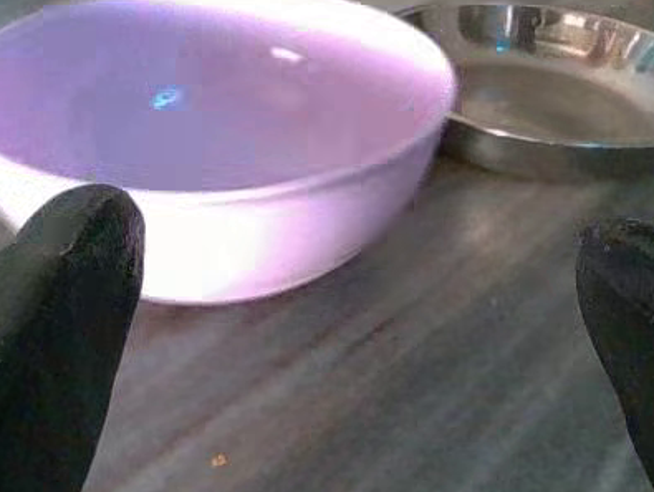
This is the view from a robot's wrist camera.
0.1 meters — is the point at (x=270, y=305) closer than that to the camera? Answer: Nope.
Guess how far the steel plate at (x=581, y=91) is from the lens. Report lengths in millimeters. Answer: Around 314 millimeters.
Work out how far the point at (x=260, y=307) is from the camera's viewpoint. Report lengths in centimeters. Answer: Around 19.6 centimeters.
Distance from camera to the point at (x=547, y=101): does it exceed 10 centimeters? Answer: Yep.
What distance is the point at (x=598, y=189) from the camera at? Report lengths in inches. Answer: Around 10.1 inches.
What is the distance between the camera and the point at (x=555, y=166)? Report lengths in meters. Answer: Around 0.248 meters.
